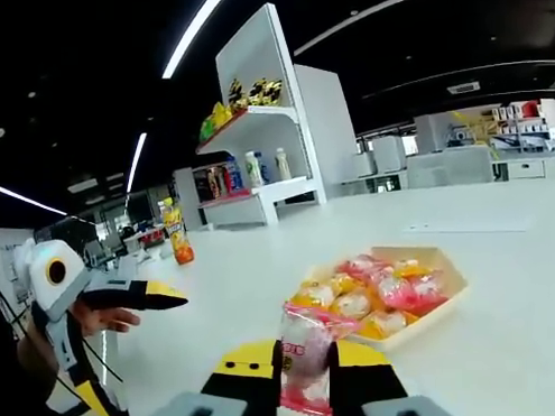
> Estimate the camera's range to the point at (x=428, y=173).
I'd say 0.95 metres.
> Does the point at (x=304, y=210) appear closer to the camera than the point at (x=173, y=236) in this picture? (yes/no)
no
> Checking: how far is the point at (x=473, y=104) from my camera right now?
I'd estimate 4.37 metres.
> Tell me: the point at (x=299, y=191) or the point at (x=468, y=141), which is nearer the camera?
It's the point at (x=299, y=191).
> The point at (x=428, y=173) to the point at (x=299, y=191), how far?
Roughly 0.64 metres.
